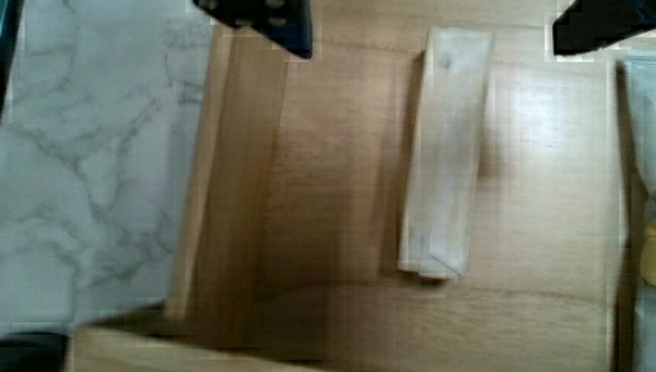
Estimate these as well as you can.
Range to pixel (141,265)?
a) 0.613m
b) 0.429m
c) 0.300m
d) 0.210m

c)

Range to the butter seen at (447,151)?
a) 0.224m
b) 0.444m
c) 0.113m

a)

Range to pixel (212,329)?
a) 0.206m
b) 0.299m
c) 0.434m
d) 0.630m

a)

